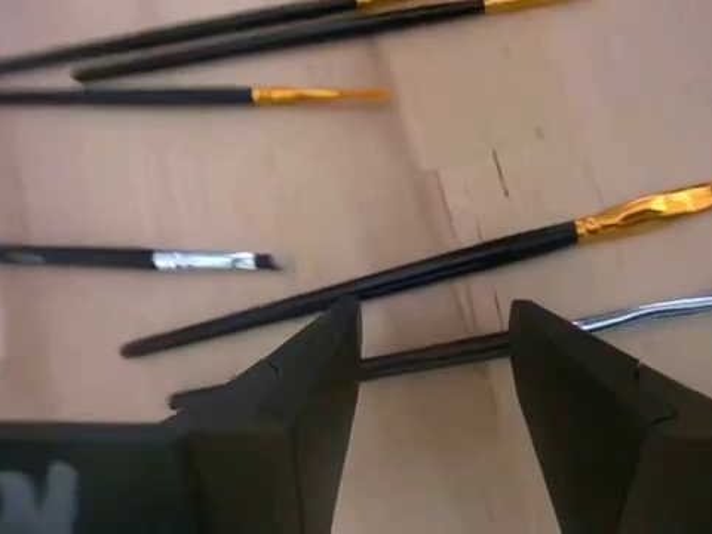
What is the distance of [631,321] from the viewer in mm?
114

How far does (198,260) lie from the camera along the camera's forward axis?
0.145m

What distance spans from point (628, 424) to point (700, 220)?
0.082 metres

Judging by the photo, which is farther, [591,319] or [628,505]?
[591,319]

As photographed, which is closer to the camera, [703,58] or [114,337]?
[703,58]

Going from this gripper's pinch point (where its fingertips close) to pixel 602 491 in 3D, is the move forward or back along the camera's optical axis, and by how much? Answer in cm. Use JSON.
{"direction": "back", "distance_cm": 4.3}

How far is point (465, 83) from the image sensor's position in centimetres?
13.4

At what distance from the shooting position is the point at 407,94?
137 mm

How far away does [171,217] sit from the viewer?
0.150 metres

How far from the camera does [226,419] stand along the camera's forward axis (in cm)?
6.0

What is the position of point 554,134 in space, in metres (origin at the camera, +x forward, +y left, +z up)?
(0.125, -0.054, 0.036)

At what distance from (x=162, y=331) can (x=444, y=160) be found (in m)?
0.095

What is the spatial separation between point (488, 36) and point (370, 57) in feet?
0.114

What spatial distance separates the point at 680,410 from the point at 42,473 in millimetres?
67

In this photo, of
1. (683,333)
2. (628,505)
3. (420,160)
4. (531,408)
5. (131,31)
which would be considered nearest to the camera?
(628,505)

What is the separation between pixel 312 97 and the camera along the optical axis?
0.144 metres

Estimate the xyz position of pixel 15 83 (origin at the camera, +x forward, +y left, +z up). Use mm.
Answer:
(173, 115, 62)

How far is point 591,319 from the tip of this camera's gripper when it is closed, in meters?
0.040

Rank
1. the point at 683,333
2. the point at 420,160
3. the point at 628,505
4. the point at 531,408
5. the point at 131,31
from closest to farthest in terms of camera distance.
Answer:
the point at 628,505, the point at 531,408, the point at 683,333, the point at 420,160, the point at 131,31

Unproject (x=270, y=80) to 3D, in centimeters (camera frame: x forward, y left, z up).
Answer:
(14.9, 2.5, 5.7)

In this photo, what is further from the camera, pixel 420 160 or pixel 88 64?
pixel 88 64

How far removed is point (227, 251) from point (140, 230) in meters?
0.030

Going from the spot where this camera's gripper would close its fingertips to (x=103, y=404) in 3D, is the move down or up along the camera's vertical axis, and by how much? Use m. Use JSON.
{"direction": "down", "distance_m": 0.021}

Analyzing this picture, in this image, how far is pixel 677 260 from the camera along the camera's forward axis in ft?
0.372

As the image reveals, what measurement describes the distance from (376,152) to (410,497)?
0.093 meters

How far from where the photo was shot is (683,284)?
0.112m

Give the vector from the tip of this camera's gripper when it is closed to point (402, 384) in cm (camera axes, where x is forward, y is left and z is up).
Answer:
(1.8, 0.8, -1.2)
